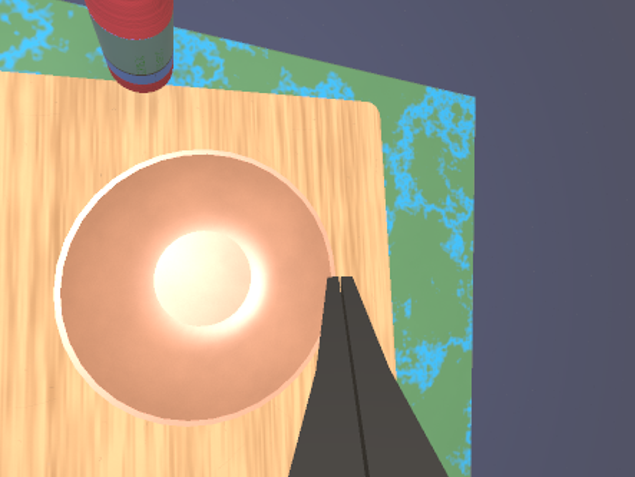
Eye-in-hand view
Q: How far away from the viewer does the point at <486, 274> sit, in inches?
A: Around 46.8 in.
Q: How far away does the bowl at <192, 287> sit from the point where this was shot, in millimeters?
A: Around 268 mm.
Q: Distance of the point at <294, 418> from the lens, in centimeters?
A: Around 29.4 cm.
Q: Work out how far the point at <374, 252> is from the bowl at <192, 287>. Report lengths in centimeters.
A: Around 14.3 cm.
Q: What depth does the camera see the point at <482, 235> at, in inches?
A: Around 46.8 in.
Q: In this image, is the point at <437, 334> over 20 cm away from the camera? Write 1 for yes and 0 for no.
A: 1
